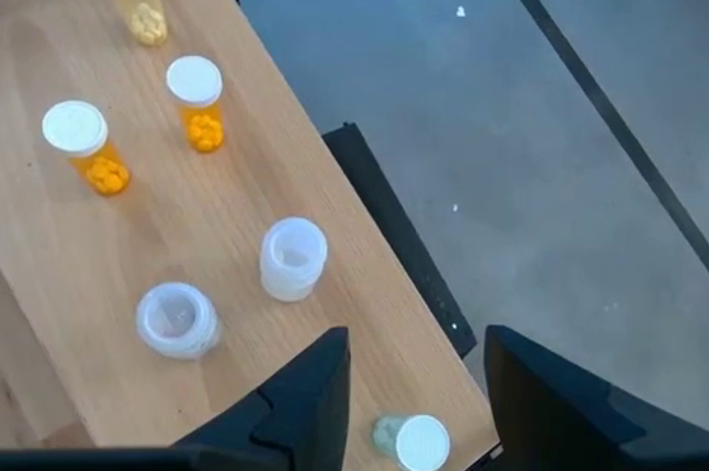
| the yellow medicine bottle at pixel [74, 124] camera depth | 22.6 centimetres. |
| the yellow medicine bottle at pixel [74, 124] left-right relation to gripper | Left. |
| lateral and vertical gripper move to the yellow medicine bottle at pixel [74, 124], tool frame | 15.3 centimetres left, then 3.6 centimetres up. |
